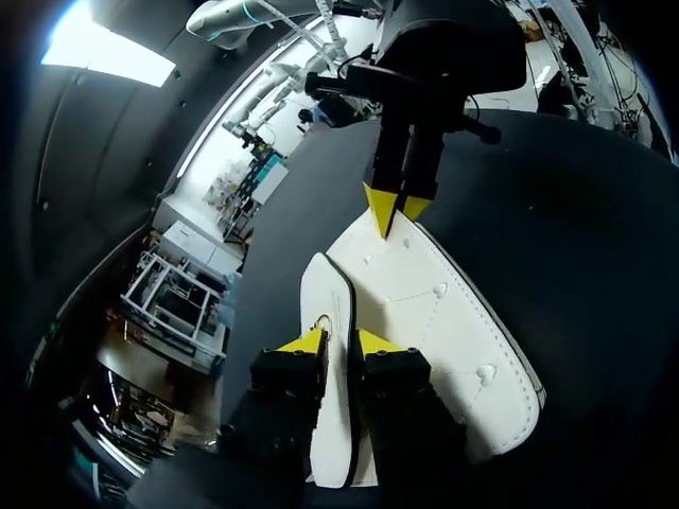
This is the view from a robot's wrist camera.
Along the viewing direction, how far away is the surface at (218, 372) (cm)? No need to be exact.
280 centimeters
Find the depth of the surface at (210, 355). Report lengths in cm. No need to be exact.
279 centimeters
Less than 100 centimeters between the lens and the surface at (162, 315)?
no
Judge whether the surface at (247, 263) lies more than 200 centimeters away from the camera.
no
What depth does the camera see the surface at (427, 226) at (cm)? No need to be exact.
21 centimeters
